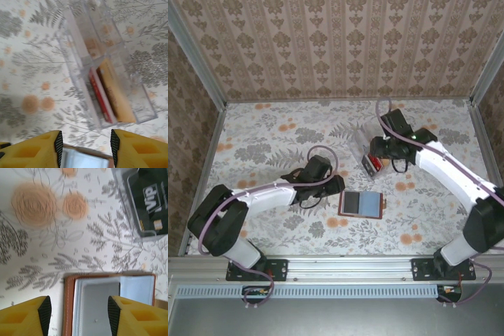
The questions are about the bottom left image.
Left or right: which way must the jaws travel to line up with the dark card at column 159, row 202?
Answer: From what I can see, right.
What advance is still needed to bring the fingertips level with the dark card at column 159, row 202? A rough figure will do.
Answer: It's 10 centimeters.
